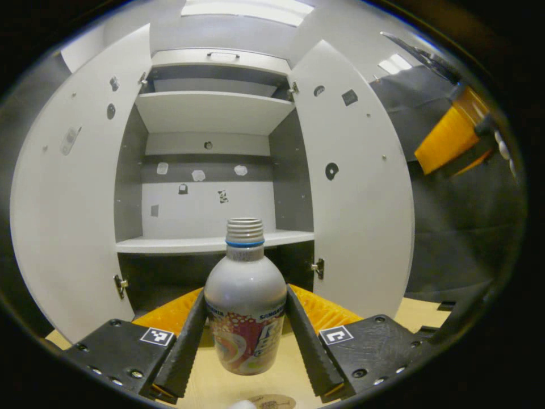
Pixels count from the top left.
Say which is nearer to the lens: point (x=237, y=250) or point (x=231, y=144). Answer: point (x=237, y=250)
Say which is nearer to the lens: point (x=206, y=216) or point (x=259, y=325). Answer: point (x=259, y=325)
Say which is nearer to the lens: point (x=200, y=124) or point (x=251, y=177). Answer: point (x=200, y=124)
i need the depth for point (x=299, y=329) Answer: approximately 8.3cm
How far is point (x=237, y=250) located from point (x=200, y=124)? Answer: approximately 58.6cm
